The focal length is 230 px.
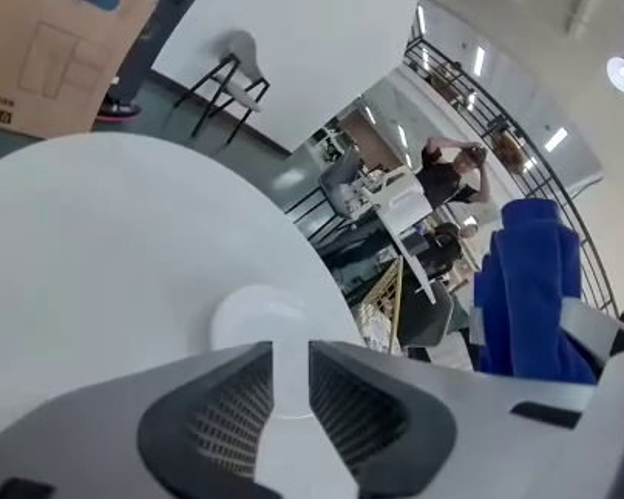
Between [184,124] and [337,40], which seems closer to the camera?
[184,124]

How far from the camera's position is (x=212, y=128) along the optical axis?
5.840 ft

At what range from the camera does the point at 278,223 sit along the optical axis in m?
0.38

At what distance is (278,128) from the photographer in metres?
2.60

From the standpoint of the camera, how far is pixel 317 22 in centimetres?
149.2

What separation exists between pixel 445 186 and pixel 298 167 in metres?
2.29

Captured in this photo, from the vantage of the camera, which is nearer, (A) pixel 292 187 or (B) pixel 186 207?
(B) pixel 186 207

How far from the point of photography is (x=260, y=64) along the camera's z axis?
166.5cm

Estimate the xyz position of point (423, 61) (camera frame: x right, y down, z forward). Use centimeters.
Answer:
(267.3, -426.5, 415.6)

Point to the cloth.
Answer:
(536, 289)

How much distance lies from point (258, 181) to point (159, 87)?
117.6cm

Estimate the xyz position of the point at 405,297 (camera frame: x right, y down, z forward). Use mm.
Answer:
(652, 337, 1573)

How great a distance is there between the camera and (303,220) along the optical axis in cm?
247.2

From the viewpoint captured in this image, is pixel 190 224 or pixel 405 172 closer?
pixel 190 224

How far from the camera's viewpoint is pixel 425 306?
4.506 ft

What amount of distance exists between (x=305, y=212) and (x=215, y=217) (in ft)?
7.72

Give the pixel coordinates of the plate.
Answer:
[258, 312]

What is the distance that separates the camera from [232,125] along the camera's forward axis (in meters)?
2.14

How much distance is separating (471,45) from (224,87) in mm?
7220
